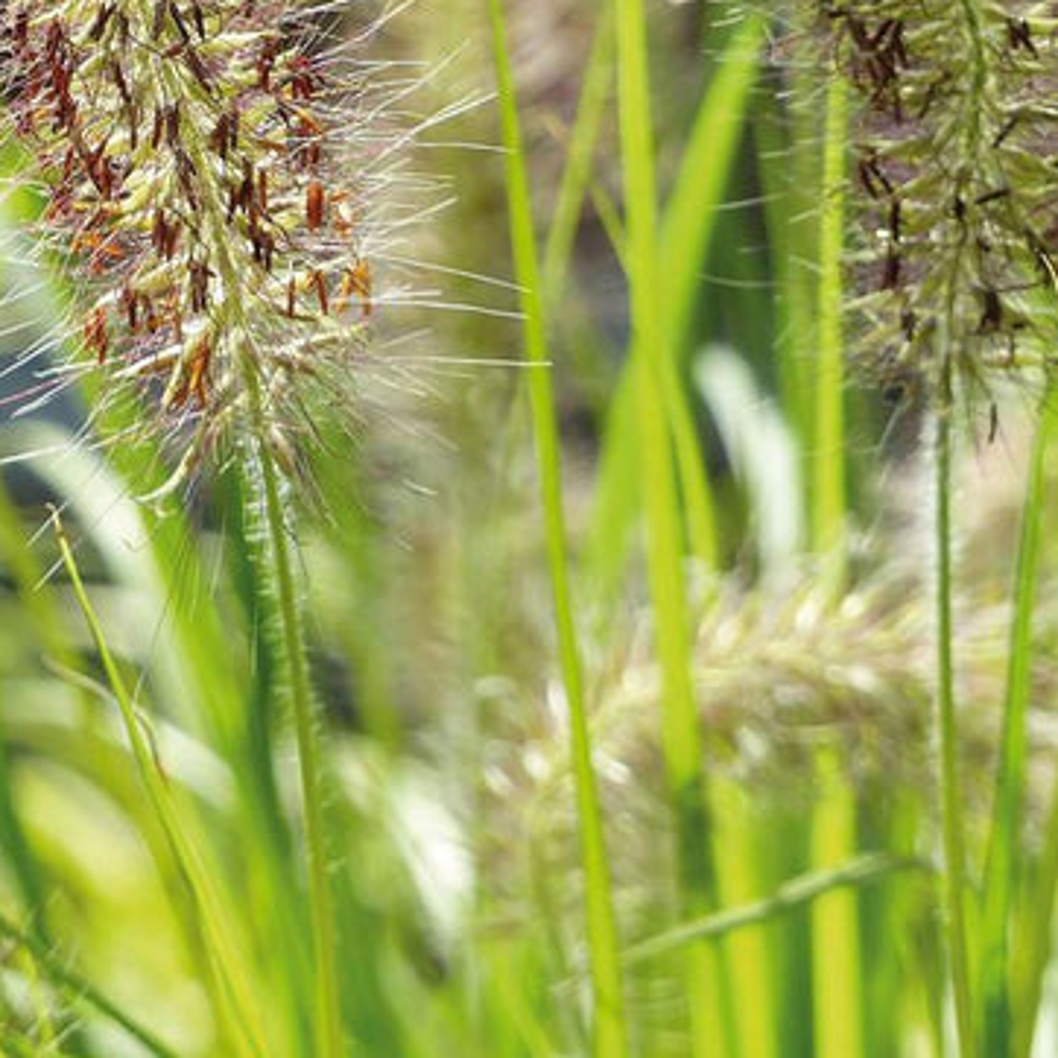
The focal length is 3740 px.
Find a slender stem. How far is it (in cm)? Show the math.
Position in the image: (305, 735)
Edges: (258, 384), (334, 1056)
Apparent size = sqrt((334 - 258)^2 + (1056 - 384)^2) = 676 px
Actual size: about 6.8 cm
Depth = focal length * actual size / apparent size = 3740 * 6.8 / 676 = 37.6 cm
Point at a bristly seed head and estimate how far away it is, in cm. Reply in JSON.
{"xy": [150, 33], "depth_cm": 36.2}
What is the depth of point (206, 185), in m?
0.366
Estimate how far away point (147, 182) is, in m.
0.372
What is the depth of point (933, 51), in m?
0.382
